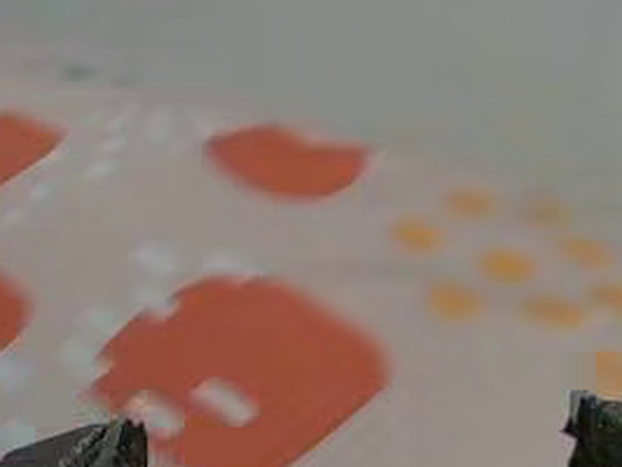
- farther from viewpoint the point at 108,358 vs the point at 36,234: The point at 36,234.
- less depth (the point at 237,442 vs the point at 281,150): The point at 237,442.
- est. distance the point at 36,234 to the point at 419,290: 12.8 cm.
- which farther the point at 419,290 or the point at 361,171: The point at 361,171.
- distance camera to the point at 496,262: 28.1 cm.
